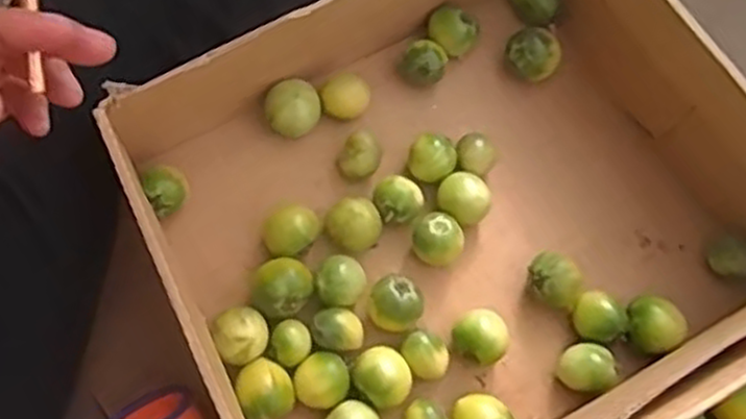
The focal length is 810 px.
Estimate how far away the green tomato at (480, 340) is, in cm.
48.3
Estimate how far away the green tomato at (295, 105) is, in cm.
53.1
